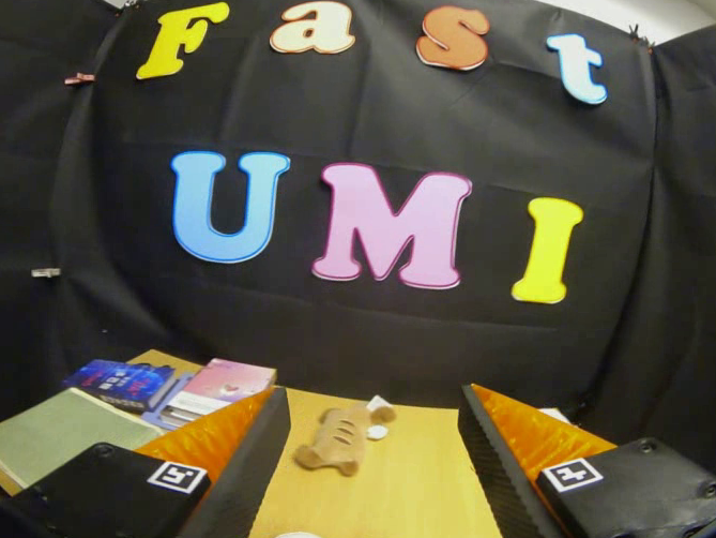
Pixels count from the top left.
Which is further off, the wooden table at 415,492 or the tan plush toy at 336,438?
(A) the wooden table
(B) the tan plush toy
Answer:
B
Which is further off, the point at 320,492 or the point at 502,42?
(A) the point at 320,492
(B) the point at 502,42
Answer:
B
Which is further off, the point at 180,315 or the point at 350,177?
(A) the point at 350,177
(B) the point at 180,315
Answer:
B
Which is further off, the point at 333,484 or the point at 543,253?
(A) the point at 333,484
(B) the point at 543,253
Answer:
B
